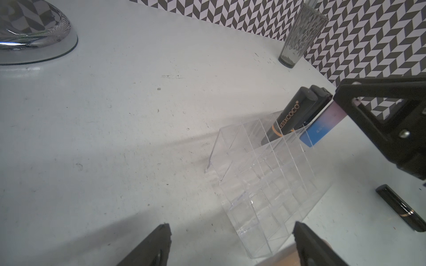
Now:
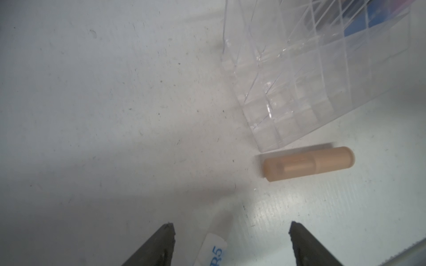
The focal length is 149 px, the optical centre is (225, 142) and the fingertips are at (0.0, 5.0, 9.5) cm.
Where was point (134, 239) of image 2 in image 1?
out of view
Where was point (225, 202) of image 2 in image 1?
out of view
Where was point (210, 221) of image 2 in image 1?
out of view
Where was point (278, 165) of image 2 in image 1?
out of view
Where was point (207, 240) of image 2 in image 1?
out of view
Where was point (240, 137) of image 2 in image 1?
[228, 245]
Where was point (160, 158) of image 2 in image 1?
out of view
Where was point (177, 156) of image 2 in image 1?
out of view
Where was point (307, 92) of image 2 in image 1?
[277, 191]
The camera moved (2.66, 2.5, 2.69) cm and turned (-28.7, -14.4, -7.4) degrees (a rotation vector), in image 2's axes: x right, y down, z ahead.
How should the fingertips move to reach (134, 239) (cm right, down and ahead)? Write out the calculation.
In image 1: out of view, so can't triangulate
Depth by eye ~ 12.4 cm
Right of the camera ~ -7.7 cm
Down from the camera ~ 7.6 cm
Offset = (right, down, depth) - fingertips = (-7.7, 7.6, 12.4) - (0.0, 5.0, 9.5) = (-7.7, 2.6, 2.9) cm
Is that point where the fingertips would close? no
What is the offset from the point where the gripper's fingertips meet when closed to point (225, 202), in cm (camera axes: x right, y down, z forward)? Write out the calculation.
In image 1: out of view, so can't triangulate
Depth by eye ~ 13.8 cm
Right of the camera ~ -0.1 cm
Down from the camera ~ 5.2 cm
Offset = (right, down, depth) - fingertips = (-0.1, 5.2, 13.8) - (0.0, 5.0, 9.5) = (-0.1, 0.2, 4.3) cm
Is that point where the fingertips would close? no
